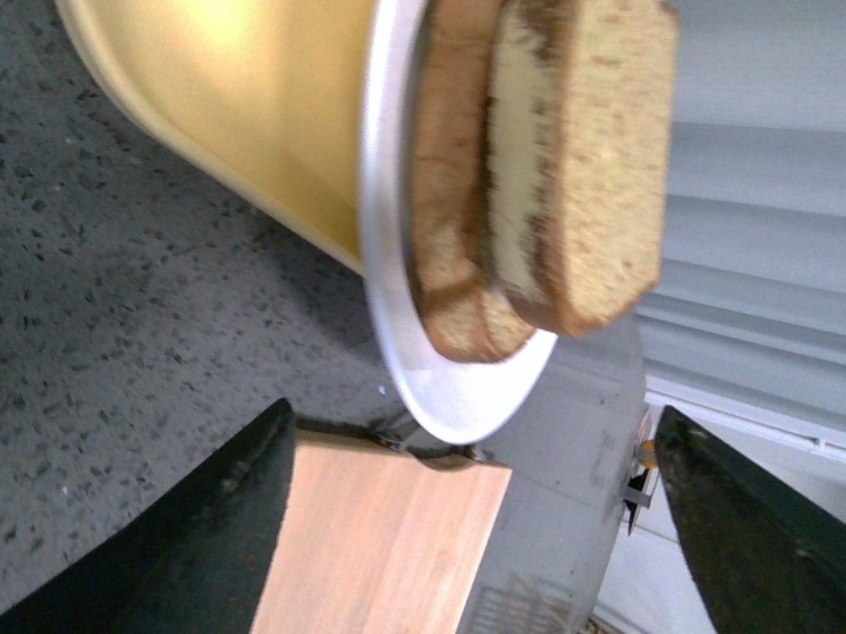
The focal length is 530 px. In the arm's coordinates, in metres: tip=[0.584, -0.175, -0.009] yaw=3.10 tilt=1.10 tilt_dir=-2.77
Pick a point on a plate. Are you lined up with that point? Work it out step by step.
Plate: pixel (463, 402)
Where the gripper would land, going straight down: (194, 377)
Gap right in the picture ≈ 0.088 m
Gap up in the picture ≈ -0.023 m
Picture right, in the arm's axes = (cos(yaw), sin(yaw)) = (cos(3.10), sin(3.10)) = (-0.999, 0.042)
Picture up, in the arm's axes = (-sin(yaw), cos(yaw)) = (-0.042, -0.999)
Move = gap right × picture right + gap up × picture up = 0.088 × (-0.999, 0.042) + (-0.023) × (-0.042, -0.999) = (-0.087, 0.027) m
Target = tip + move = (0.584, -0.175) + (-0.087, 0.027) = (0.497, -0.148) m
Length of the move = √((-0.087)² + 0.027²) = 0.091 m
Lined up (within 0.02 m)? 0.091 ≥ 0.02, so no
